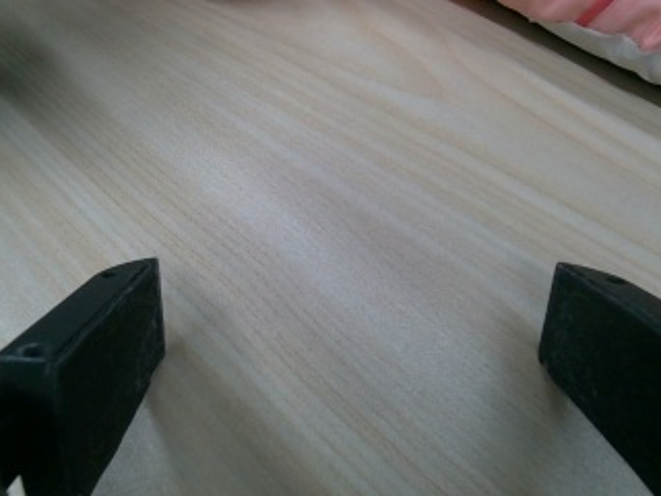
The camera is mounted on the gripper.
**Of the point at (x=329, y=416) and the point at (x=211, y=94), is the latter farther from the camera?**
yep

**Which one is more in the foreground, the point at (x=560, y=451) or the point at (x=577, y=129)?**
point at (x=560, y=451)

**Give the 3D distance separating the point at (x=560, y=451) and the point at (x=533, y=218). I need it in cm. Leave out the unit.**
5.7

